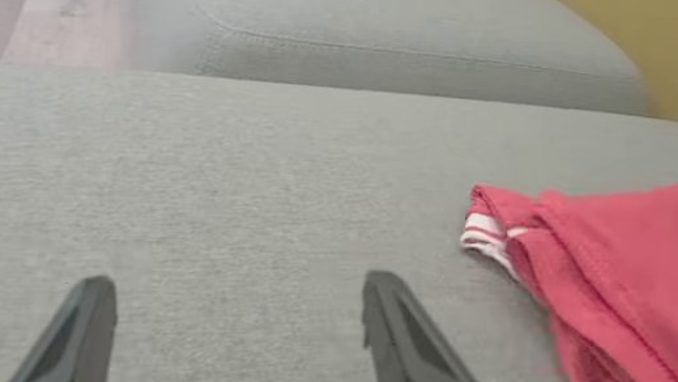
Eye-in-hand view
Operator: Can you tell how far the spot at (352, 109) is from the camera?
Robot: 16.4in
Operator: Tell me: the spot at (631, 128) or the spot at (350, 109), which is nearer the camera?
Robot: the spot at (350, 109)
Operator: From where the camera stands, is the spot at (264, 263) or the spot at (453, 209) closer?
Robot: the spot at (264, 263)
